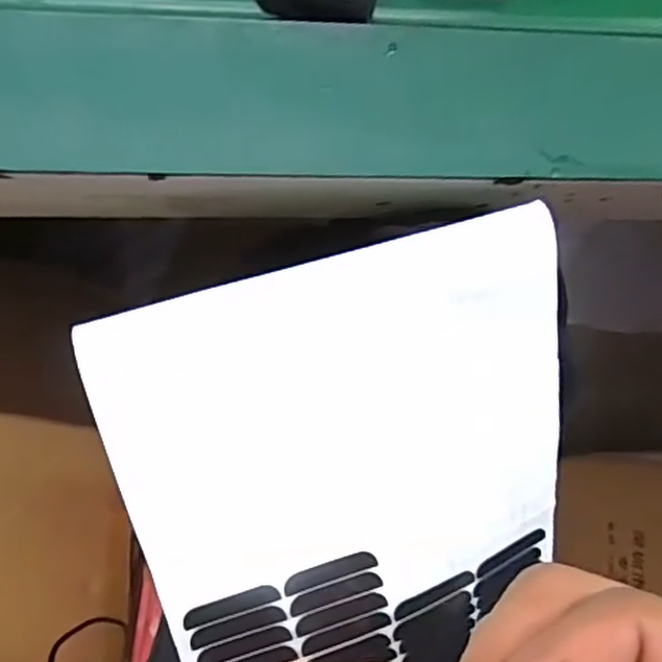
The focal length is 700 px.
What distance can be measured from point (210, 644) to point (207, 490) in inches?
2.38

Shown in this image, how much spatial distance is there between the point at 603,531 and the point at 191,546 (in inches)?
28.15

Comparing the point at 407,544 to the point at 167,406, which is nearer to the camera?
the point at 167,406

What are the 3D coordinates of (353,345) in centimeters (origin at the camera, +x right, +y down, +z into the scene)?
(0.8, 0.7, 25.5)

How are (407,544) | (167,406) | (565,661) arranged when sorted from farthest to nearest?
(407,544) → (167,406) → (565,661)

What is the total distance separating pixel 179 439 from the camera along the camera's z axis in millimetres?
242

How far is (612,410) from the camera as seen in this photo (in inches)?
46.20

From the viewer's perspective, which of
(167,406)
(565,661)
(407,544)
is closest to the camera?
(565,661)

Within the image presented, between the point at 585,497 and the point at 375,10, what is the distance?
2.369ft

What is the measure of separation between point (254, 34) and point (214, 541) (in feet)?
0.58

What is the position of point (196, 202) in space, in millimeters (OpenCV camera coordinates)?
(-53, -47, 278)

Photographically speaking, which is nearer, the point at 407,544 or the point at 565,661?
the point at 565,661

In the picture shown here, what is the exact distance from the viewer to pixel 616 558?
815 mm

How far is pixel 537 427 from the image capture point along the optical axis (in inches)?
10.76

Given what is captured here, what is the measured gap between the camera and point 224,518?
24.8 cm

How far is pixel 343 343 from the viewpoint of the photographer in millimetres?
255

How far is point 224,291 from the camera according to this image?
24.8 cm

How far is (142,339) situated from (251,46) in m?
0.11

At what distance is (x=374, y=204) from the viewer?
0.28 metres

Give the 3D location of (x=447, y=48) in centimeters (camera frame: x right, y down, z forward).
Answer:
(3.9, -9.5, 25.8)

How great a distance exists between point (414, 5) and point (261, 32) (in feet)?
0.20

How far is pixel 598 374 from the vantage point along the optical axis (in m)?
1.18
